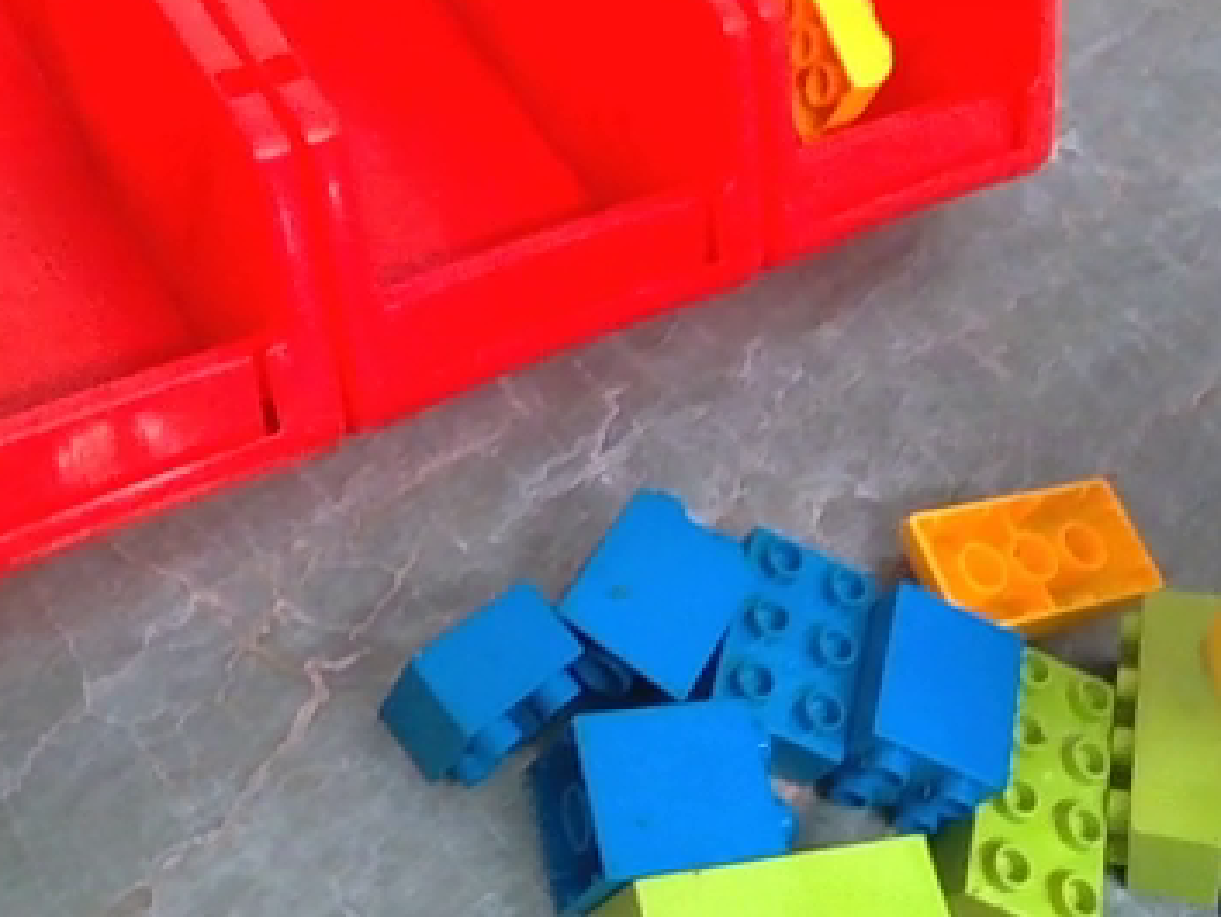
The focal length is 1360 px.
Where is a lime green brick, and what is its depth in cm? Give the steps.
Location: (1167, 745)
Edges: (1170, 593), (1170, 894)
Size in the image = 894 - 593 = 301 px
Real size ≈ 7.0 cm
Distance = focal length · real size / size in the image = 1360 · 7.0 / 301 = 31.6 cm
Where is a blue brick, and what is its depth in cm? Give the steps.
Location: (662, 787)
Edges: (539, 825), (765, 759)
Size in the image = √((765 - 539)² + (825 - 759)²) = 235 px
Real size ≈ 4.8 cm
Distance = focal length · real size / size in the image = 1360 · 4.8 / 235 = 27.8 cm
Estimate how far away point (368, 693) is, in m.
0.289
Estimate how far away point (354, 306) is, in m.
0.277
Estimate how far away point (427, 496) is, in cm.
31.9
